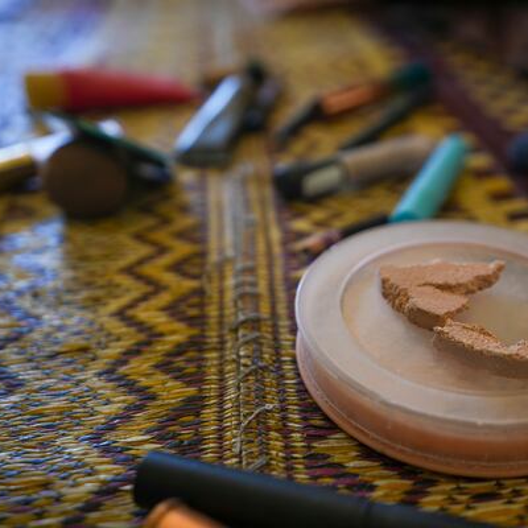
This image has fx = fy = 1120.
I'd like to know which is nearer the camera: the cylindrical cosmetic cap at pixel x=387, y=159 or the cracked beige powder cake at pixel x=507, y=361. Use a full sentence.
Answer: In the depth comparison of the cylindrical cosmetic cap at pixel x=387, y=159 and the cracked beige powder cake at pixel x=507, y=361, the closer one is the cracked beige powder cake.
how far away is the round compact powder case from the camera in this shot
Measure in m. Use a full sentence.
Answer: The round compact powder case lies at roughly 0.252 metres from the camera.
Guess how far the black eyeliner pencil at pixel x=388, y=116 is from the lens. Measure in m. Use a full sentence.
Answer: The distance from the camera to the black eyeliner pencil at pixel x=388, y=116 is 0.409 metres.
